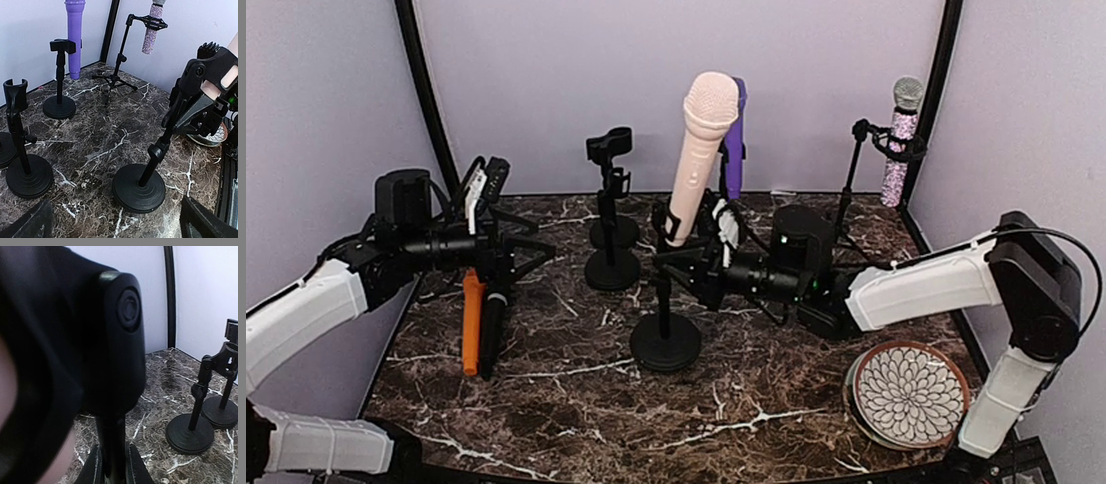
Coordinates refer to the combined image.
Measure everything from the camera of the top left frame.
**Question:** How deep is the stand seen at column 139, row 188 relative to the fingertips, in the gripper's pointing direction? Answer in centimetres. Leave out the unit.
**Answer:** 17.3

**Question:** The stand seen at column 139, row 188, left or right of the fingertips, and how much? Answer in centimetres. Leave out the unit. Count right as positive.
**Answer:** 5.0

